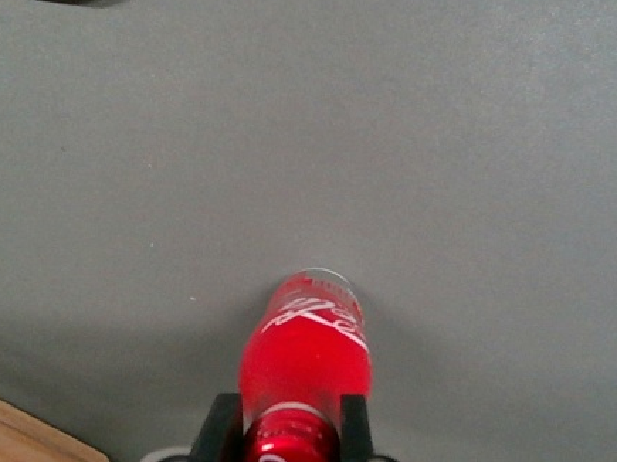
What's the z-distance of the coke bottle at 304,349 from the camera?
190 millimetres
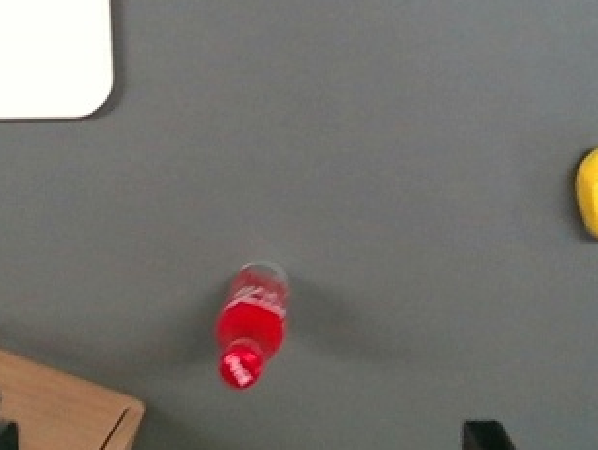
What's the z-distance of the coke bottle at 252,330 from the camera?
543 millimetres
